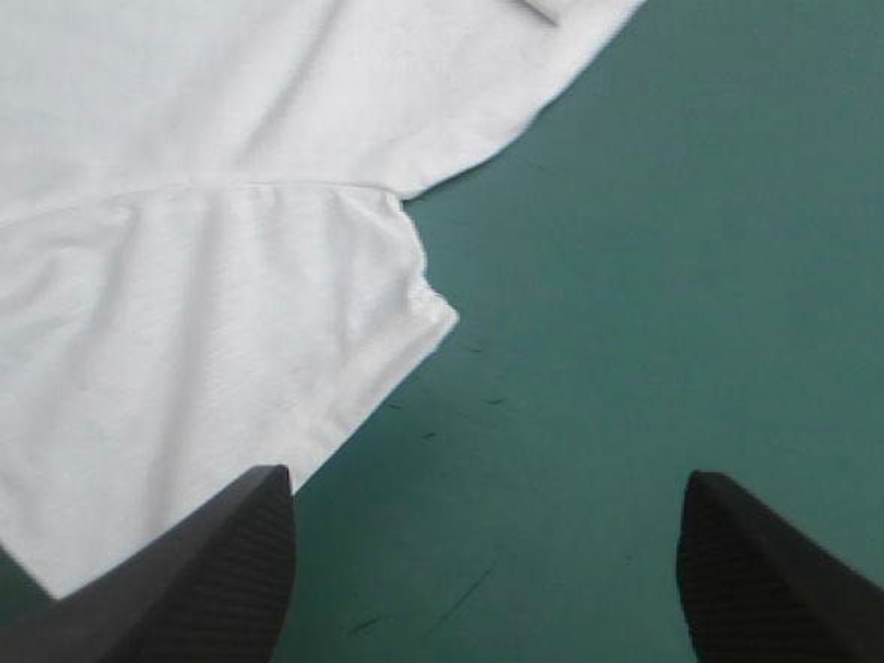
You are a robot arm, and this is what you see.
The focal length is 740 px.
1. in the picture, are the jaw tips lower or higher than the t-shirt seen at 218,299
The jaw tips are lower in the picture.
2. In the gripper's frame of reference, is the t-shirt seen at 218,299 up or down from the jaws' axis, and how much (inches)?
Move the gripper 0.8 inches down.
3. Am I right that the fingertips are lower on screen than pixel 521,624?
No.
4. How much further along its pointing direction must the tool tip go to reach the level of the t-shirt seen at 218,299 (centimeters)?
Around 17.5 centimeters forward.
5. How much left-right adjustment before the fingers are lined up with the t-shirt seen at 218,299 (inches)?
Best guess: 4.1 inches to the left.
